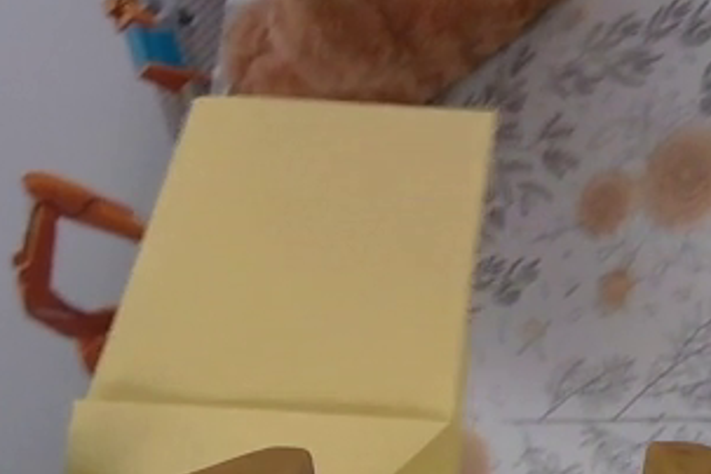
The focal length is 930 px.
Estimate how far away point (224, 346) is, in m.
0.242
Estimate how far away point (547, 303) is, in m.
0.401
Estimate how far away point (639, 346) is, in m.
0.358
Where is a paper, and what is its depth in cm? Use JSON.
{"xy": [292, 313], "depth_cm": 24.6}
